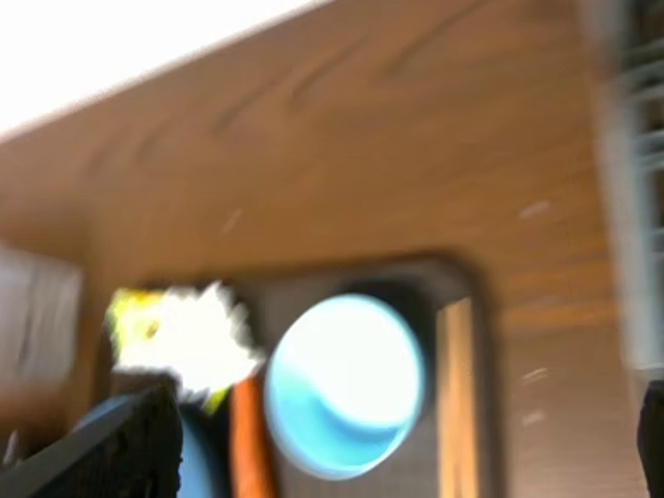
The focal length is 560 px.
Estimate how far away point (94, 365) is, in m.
0.575
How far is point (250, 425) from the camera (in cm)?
45.3
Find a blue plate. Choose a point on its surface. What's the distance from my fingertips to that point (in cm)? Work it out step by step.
Where the fingertips would meet: at (395, 430), depth ≈ 9.5 cm
Blue plate: at (346, 367), depth ≈ 43.0 cm
Forward = object depth - fingertip depth = 43.0 - 9.5 = 33.5 cm
Right of the fingertips ≈ -3.9 cm
Down from the fingertips ≈ 7.4 cm
Straight-line distance = √(forward² + right² + down²) = √(33.5² + (-3.9)² + 7.4²) = 34.5 cm
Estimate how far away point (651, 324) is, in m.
0.273
